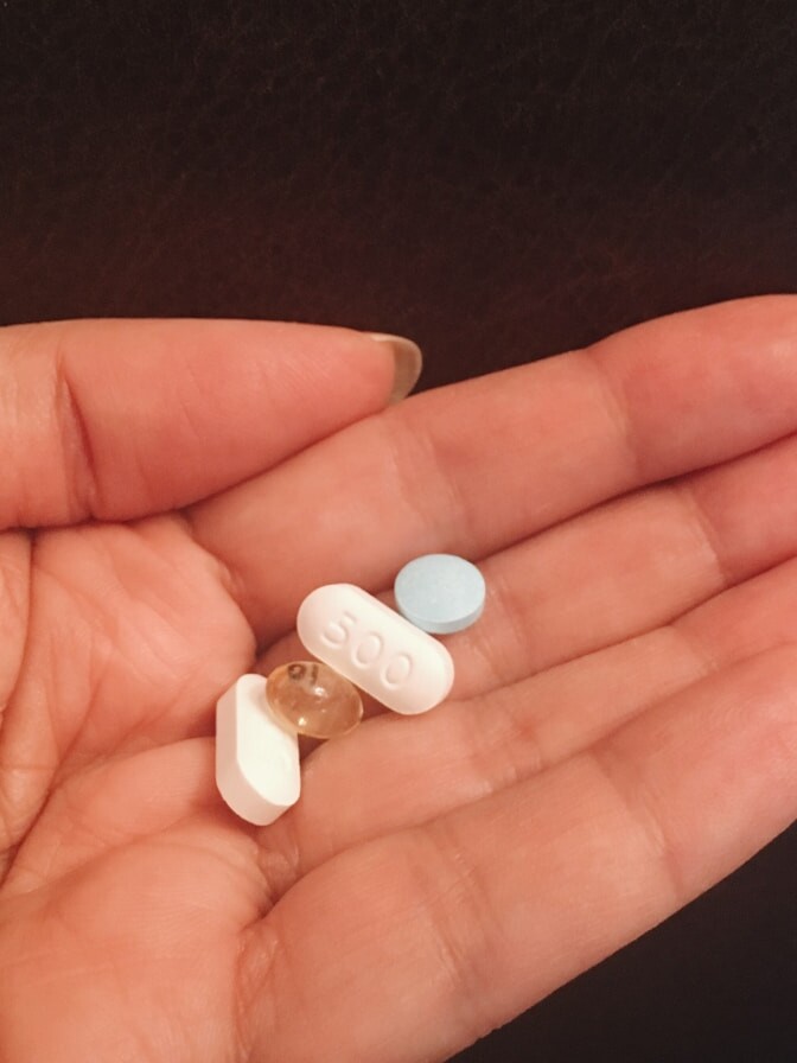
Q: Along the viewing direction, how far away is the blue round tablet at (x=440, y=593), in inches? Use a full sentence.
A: The blue round tablet at (x=440, y=593) lies at roughly 7.0 inches from the camera.
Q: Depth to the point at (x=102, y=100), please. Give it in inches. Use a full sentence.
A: The point at (x=102, y=100) has a depth from the camera of 6.6 inches.
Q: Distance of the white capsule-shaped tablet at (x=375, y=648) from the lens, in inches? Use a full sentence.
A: The camera sees the white capsule-shaped tablet at (x=375, y=648) at a depth of 6.8 inches.
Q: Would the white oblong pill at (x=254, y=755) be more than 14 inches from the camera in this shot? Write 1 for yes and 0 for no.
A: 0
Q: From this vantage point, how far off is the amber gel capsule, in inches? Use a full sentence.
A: Relative to the camera, the amber gel capsule sits at a depth of 6.7 inches.
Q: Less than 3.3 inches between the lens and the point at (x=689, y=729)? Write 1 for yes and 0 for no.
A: 0
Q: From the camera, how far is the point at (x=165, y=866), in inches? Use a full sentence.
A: The distance from the camera to the point at (x=165, y=866) comes out to 6.1 inches.
